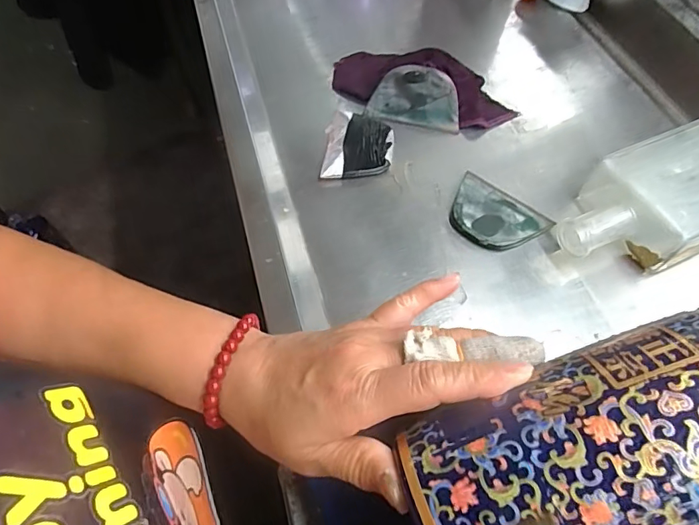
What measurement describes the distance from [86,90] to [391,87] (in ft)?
4.079

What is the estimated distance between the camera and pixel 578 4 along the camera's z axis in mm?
567

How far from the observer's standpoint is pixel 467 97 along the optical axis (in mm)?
466

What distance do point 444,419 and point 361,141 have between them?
288 millimetres

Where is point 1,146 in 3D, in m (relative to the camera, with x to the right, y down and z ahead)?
(-1.151, -0.382, 1.598)

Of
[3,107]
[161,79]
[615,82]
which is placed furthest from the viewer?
[3,107]

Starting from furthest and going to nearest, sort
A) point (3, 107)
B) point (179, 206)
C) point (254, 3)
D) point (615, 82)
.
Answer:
point (3, 107), point (179, 206), point (254, 3), point (615, 82)

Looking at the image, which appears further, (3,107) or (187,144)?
(3,107)

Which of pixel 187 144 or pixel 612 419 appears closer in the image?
pixel 612 419

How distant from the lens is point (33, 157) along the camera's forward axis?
61.37 inches

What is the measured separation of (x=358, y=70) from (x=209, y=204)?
0.746 metres

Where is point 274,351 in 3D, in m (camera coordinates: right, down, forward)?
(-0.040, 0.048, 0.261)

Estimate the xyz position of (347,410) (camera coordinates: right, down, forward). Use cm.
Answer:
(-0.1, 6.7, 21.9)

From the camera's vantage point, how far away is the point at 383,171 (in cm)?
42.8

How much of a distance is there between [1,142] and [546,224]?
1818 mm

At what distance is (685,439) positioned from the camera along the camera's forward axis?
178mm

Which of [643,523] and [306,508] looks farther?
[306,508]

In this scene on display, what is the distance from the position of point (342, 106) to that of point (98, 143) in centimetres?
122.0

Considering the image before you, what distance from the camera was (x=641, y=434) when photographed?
182mm

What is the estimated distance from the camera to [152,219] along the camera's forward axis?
3.814 ft

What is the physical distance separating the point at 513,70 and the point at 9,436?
53.1 centimetres

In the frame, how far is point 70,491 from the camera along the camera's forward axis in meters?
0.180

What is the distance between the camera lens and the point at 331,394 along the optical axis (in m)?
0.224
